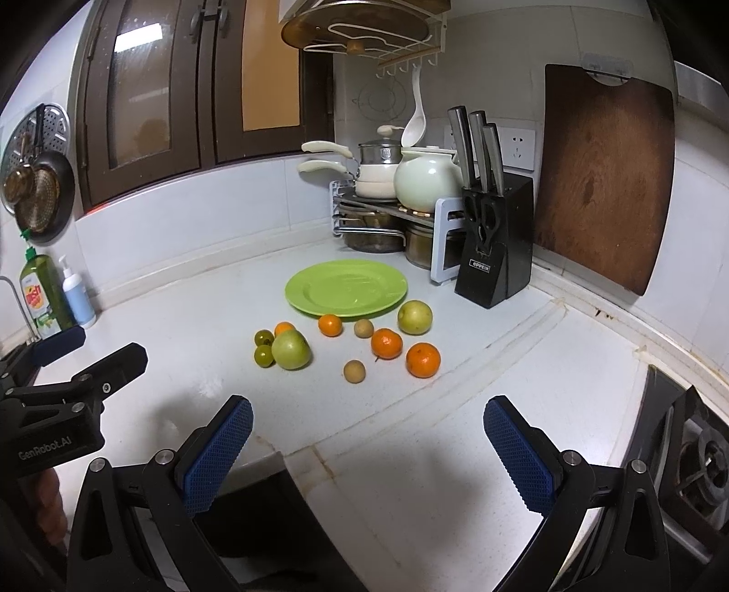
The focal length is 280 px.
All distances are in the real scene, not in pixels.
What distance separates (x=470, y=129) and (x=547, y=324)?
0.346 m

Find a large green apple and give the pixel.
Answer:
(292, 349)

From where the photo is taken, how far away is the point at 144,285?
1.791 feet

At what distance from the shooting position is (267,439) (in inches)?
10.14

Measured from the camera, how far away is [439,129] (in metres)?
0.602

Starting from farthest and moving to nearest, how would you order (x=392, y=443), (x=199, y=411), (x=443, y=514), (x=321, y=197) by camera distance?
(x=321, y=197)
(x=199, y=411)
(x=392, y=443)
(x=443, y=514)

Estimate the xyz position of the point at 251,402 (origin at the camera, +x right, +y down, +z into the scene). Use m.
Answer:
(-0.137, 0.106, 0.299)

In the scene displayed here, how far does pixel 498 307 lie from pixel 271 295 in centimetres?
42.4

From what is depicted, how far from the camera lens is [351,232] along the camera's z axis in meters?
0.626

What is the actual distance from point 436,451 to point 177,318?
496 millimetres

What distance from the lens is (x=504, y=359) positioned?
355 mm

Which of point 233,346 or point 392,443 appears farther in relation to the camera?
point 233,346

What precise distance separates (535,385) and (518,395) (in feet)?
0.114

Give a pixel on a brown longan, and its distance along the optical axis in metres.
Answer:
(363,328), 0.394 metres

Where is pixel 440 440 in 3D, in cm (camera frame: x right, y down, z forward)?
(7.3, 12.9, 25.7)

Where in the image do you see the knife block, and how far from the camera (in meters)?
(495, 255), 0.426 meters

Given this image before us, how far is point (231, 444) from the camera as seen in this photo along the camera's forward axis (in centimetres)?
8.7

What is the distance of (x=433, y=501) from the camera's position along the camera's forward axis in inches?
7.95

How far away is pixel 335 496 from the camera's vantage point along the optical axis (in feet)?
0.685

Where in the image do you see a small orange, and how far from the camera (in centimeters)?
(329, 324), 39.5 centimeters

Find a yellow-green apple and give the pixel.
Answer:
[415, 318]

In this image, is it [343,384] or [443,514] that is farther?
[343,384]
